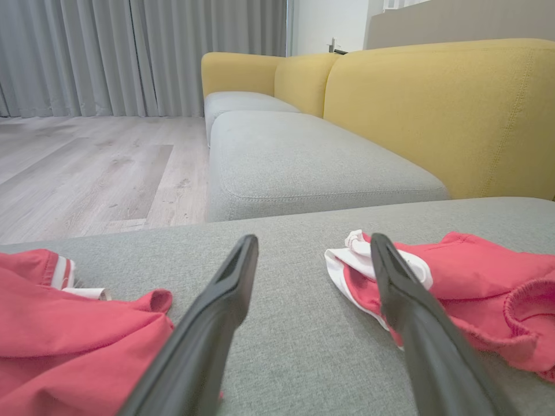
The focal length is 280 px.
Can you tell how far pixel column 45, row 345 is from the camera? 14.5 cm
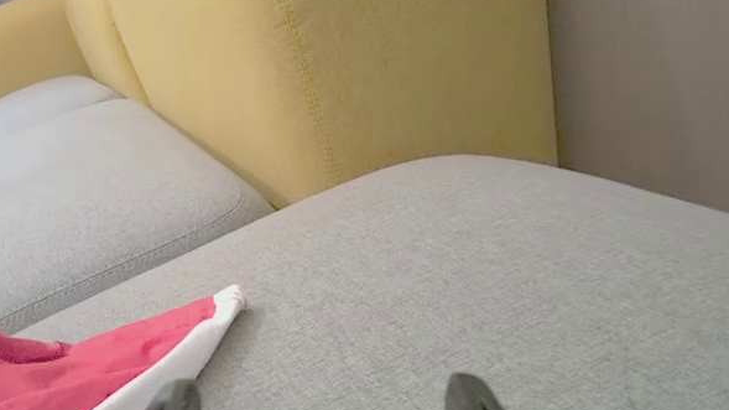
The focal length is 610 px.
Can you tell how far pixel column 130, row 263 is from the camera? 58.1 cm
